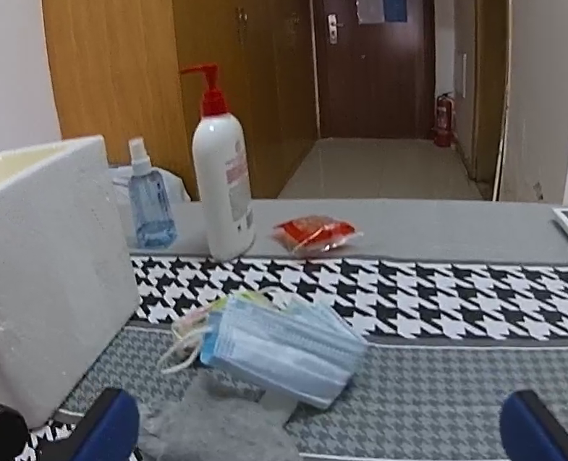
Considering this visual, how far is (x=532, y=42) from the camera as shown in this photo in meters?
1.380

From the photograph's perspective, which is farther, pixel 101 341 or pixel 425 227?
pixel 425 227

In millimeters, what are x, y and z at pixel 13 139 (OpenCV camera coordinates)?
(-978, -343, 1364)

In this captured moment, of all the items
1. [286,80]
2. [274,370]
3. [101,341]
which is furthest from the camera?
[286,80]

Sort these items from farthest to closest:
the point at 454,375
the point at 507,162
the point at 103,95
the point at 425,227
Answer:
the point at 507,162 > the point at 103,95 > the point at 425,227 > the point at 454,375

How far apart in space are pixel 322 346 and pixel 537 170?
1.515 metres

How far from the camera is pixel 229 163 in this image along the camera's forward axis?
421mm

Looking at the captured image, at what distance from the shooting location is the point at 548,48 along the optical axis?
48.41 inches

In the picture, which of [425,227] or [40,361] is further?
[425,227]

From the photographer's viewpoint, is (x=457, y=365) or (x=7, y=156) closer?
(x=457, y=365)

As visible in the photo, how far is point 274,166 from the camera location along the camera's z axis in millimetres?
2612

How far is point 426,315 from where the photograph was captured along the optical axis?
1.102ft

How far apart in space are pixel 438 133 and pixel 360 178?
1061mm

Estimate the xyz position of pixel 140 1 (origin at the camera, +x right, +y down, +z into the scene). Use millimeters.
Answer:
(-502, -793, 1329)

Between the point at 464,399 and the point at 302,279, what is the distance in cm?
19.4

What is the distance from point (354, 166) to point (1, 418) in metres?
3.148

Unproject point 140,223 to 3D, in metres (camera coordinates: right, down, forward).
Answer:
(-0.165, -0.010, 0.492)

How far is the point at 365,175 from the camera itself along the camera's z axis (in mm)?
2953

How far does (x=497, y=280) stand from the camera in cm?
36.9

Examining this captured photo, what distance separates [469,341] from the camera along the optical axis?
11.84 inches

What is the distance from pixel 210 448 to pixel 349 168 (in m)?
3.006

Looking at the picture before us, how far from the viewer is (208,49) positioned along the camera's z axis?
1.637m

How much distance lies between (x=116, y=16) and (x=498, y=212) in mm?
1429
